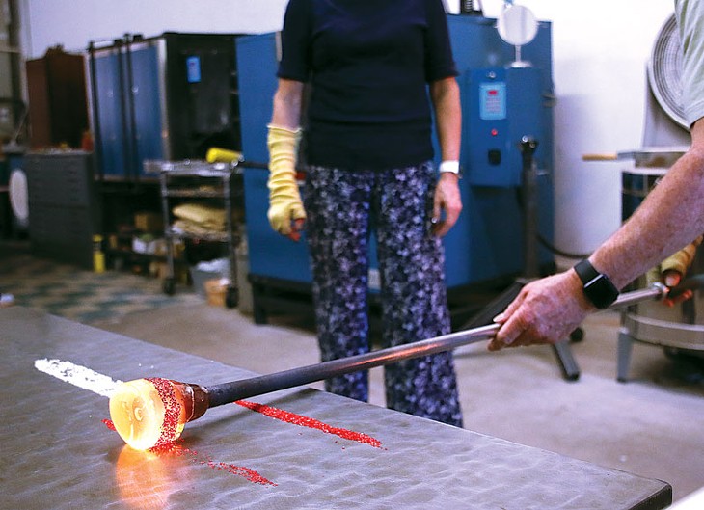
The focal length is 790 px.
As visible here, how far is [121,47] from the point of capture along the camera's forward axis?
5430 mm

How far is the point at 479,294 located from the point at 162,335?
155 cm

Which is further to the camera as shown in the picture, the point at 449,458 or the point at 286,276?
the point at 286,276

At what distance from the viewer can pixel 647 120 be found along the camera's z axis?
9.57ft

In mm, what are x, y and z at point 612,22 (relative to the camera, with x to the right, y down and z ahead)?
(1213, -1080, 3662)

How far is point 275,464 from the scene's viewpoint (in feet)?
2.56

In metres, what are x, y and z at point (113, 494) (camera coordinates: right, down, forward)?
(-0.22, 0.22, 0.73)

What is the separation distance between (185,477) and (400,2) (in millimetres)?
1356

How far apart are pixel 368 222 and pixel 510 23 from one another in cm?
169

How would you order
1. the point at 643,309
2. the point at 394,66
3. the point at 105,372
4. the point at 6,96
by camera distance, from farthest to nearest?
1. the point at 6,96
2. the point at 643,309
3. the point at 394,66
4. the point at 105,372

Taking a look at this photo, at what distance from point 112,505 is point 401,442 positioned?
0.29m

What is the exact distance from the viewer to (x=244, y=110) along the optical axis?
12.7ft

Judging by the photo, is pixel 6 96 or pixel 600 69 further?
pixel 6 96

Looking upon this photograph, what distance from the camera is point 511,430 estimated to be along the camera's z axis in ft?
7.91

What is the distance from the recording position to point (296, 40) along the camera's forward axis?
1865mm

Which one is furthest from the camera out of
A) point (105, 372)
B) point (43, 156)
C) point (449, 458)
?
point (43, 156)

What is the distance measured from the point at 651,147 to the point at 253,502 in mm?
2586

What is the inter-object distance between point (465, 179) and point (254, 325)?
1.34 meters

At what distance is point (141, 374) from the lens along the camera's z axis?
1083mm

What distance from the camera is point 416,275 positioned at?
6.07ft

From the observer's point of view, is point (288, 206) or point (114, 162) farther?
point (114, 162)

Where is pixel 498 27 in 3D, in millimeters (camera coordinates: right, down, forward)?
(606, -945, 3270)

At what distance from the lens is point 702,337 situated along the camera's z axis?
259 cm
